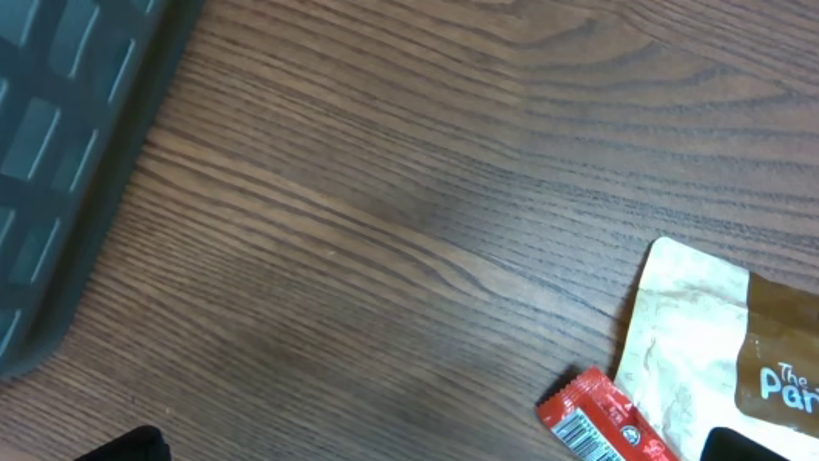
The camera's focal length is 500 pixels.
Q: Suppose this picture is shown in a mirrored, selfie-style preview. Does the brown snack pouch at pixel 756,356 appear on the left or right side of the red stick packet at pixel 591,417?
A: left
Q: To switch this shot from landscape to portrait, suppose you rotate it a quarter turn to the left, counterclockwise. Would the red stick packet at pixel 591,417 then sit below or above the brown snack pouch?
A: below
